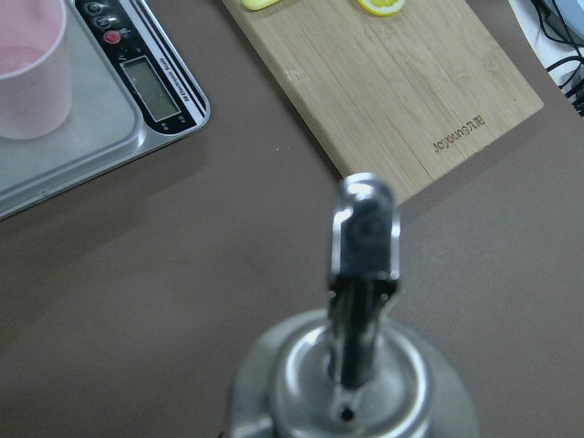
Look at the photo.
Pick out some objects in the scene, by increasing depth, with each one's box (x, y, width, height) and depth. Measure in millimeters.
1. pink plastic cup: [0, 0, 72, 140]; 217 mm
2. digital kitchen scale: [0, 0, 210, 219]; 313 mm
3. wooden cutting board: [223, 0, 320, 202]; 388 mm

